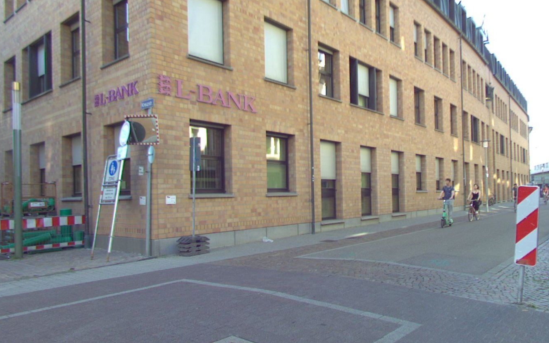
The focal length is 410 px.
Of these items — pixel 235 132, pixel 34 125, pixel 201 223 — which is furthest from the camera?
pixel 34 125

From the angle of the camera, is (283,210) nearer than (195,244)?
No

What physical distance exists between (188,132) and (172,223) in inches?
95.5

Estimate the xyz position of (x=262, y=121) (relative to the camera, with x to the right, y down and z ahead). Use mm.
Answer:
(-380, -1568, 13437)

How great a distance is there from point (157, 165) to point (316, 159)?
6.72 meters

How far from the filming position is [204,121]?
11777 millimetres

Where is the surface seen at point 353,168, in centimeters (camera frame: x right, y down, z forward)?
(346, -13, 1746)

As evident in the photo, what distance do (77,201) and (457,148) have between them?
2391 centimetres

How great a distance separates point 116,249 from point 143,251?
1279mm

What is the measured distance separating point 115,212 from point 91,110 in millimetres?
4317

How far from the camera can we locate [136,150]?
11.0 m

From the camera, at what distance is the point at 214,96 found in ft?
39.5

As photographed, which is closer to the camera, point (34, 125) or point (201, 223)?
point (201, 223)

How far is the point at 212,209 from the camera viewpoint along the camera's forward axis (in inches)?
463

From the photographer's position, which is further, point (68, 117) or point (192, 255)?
point (68, 117)

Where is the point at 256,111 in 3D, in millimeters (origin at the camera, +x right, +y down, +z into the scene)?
(-541, -1862, 13286)

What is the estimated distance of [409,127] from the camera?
21886 mm

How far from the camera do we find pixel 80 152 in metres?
14.1

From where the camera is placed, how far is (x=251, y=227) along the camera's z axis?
12.9 metres

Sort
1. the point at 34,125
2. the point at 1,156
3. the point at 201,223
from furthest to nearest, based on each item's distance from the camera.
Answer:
the point at 1,156
the point at 34,125
the point at 201,223

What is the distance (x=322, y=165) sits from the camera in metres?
16.3

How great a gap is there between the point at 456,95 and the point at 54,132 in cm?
2472

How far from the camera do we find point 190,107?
11421 mm
